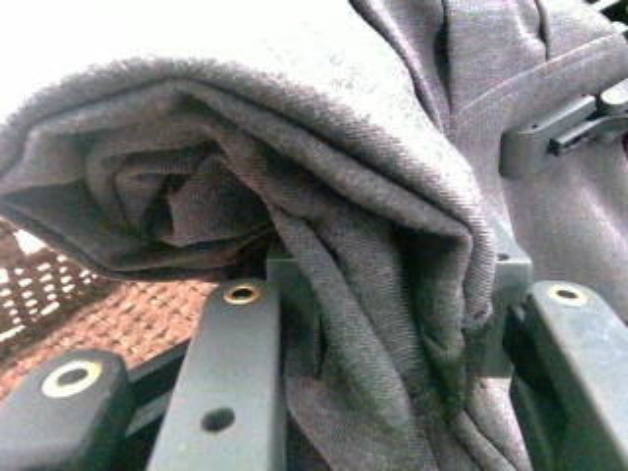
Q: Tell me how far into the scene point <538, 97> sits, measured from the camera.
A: Roughly 0.155m
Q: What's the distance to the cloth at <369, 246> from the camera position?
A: Roughly 0.074m
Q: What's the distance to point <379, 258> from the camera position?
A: Roughly 0.075m
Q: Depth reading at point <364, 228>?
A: Roughly 0.073m
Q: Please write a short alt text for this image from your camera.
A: Close-up of robot gripper fingers around a fold of grey fabric, with a woven brown surface behind.
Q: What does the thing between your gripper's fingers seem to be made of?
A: It seems to be made of woven fabric.
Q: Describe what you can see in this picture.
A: A folded piece of grey cloth is bunched between dark grey gripper fingers, with more of the cloth and part of another gripper at the upper right, and a woven brown surface beside a pale panel with small holes at the left.
